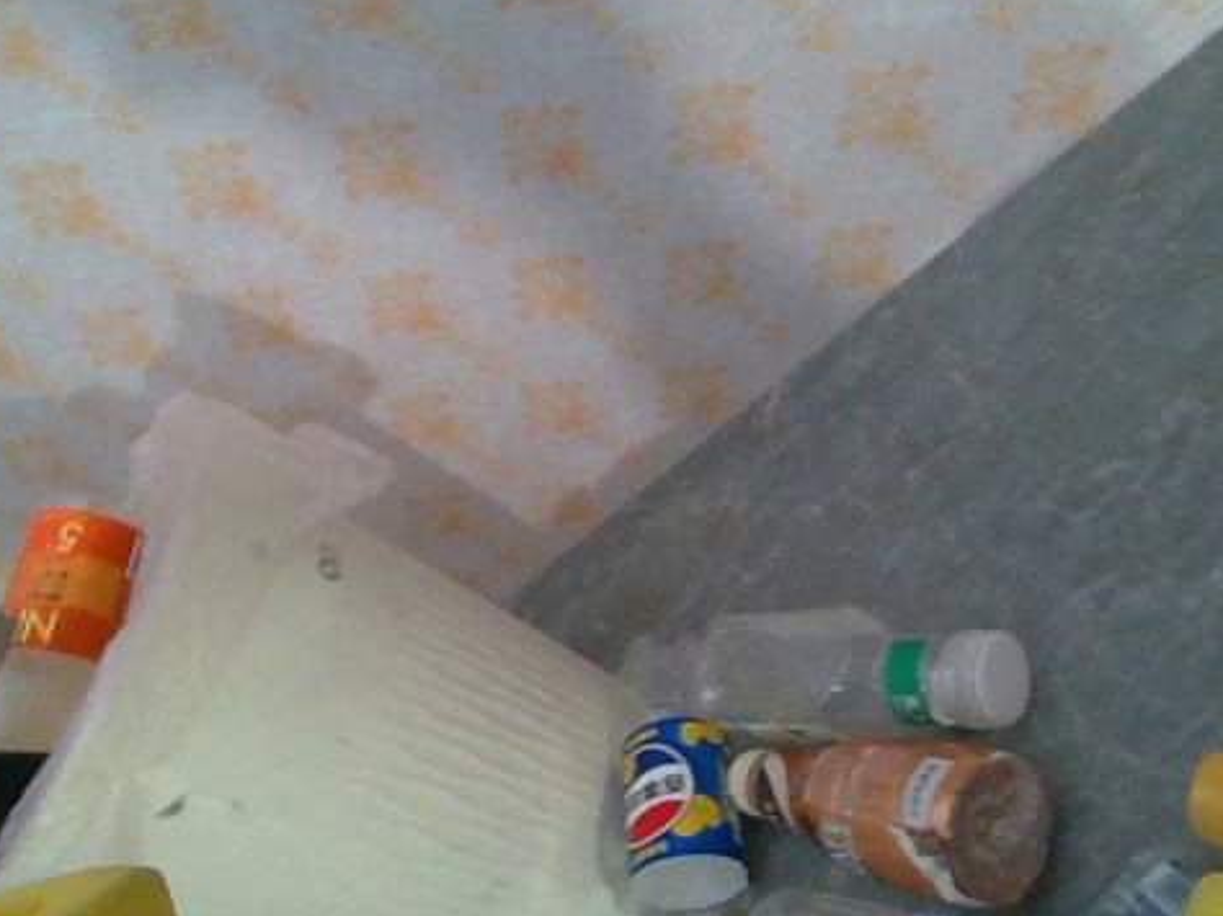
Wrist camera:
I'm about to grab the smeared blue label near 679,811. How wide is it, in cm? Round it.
5
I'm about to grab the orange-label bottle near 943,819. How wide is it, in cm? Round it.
5
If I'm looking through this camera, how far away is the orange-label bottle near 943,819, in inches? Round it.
14
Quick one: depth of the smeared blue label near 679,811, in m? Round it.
0.48
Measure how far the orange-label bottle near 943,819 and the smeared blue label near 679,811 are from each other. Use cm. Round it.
16
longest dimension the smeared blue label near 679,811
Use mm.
69
